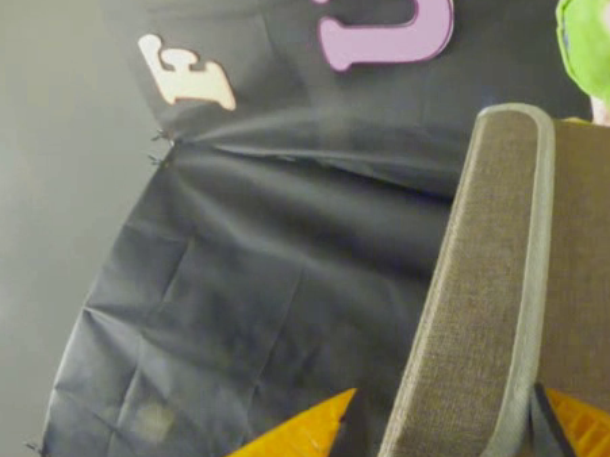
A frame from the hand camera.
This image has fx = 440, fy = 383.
The spot at pixel 395,35 and the spot at pixel 242,348: which one is nearer to the camera?
Answer:
spot at pixel 395,35
Checking: how far is the spot at pixel 470,125 from my camera right now? In centimetres, please. Digits only.
Answer:
94.8
Is the spot at pixel 214,238 at less than 200 cm from the camera?
Answer:
Yes.
What's the distance from my viewpoint to the spot at pixel 310,198? In centimetres, please. Digits only.
Answer:
125.1
Is it the spot at pixel 543,244 or the spot at pixel 257,394 that's closer to the camera?
Answer:
spot at pixel 543,244
